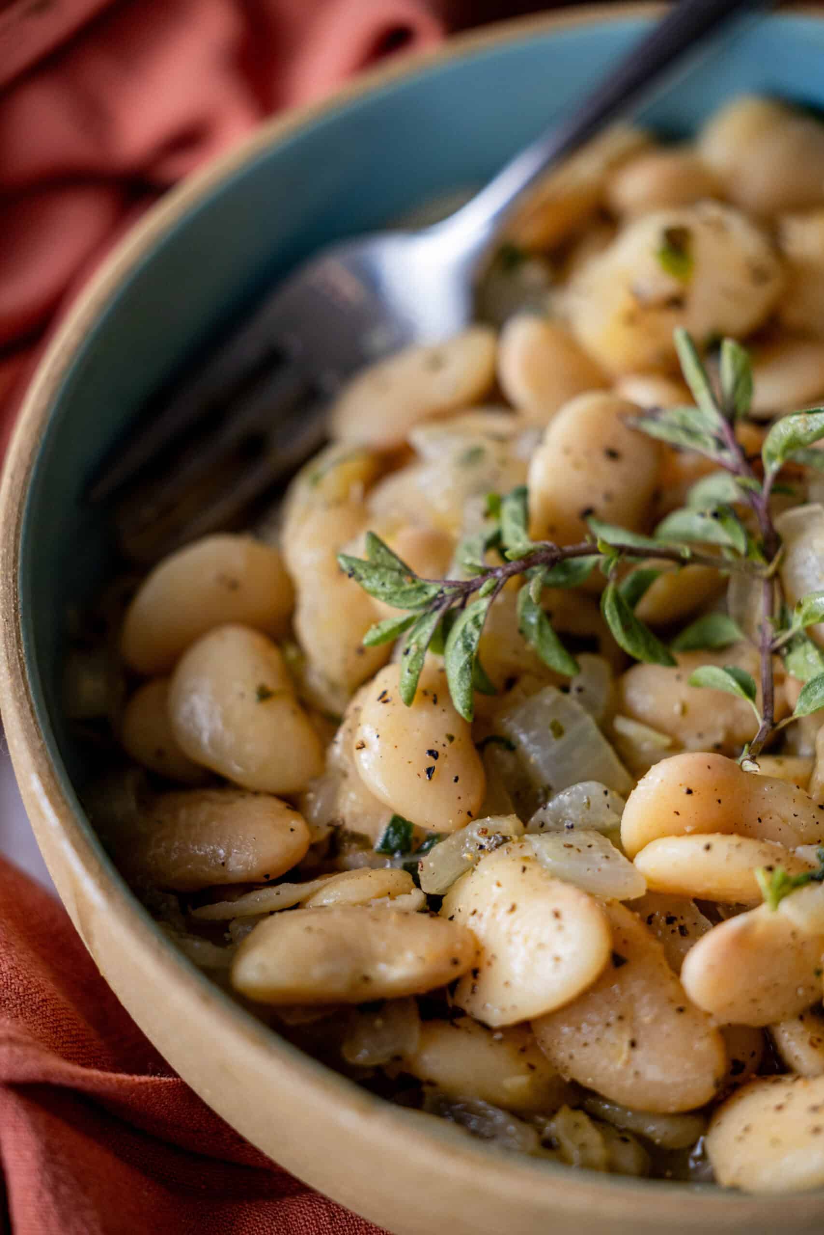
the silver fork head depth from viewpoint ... 9.9 inches.
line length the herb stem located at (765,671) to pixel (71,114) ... 5.4 inches.
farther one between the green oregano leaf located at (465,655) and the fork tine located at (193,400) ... The fork tine.
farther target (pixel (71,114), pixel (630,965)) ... Pixel (71,114).
